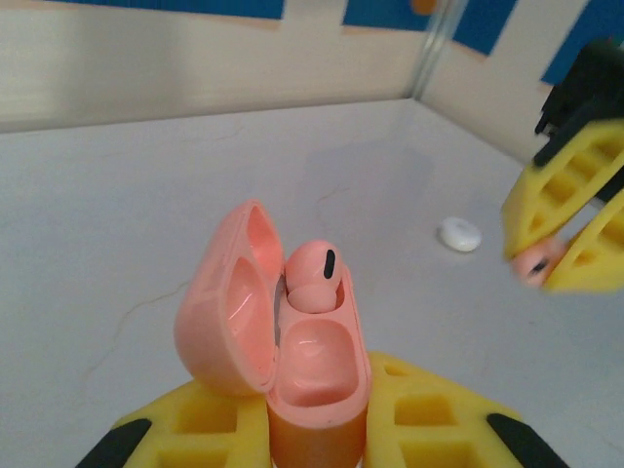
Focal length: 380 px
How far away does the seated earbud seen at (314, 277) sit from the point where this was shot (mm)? Around 95 millimetres.
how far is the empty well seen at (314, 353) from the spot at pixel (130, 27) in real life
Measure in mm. Around 517 millimetres.
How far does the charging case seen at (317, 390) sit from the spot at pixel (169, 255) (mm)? Around 297 millimetres.
